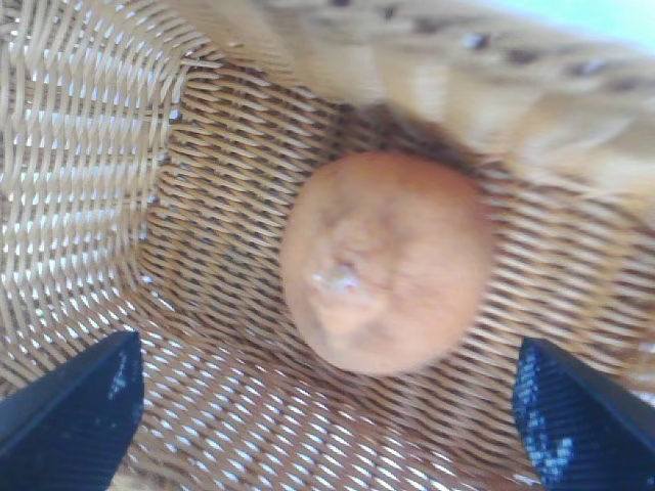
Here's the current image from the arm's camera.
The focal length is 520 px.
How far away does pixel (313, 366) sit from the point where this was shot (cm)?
Somewhere near 25.3 centimeters.
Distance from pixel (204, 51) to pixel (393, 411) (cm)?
Best guess: 18.8 centimeters.
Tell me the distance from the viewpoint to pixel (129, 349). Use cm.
11.2 centimeters from the camera.
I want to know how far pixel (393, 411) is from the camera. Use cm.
Approximately 24.7 centimeters.
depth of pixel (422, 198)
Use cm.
It's about 19.0 centimeters away.
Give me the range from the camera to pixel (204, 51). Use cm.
24.1 centimeters, roughly.
